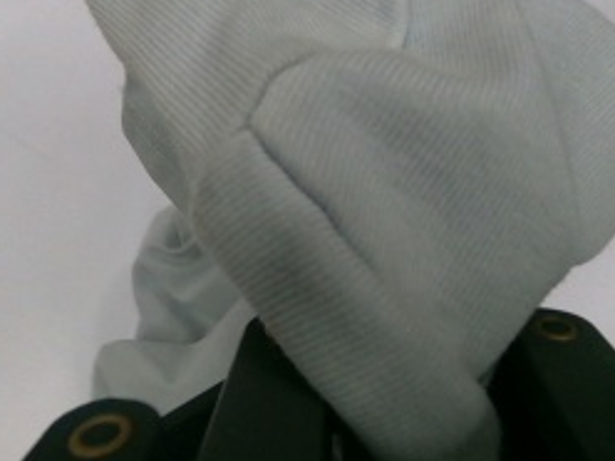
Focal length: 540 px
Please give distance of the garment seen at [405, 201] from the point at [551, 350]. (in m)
0.029 m.
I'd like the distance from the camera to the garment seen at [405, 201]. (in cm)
6.5 cm.
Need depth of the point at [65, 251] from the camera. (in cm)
28.9 cm.
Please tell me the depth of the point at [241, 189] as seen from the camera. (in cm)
6.5 cm.
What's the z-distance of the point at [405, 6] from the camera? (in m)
0.072 m.
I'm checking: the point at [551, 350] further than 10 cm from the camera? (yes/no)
No.
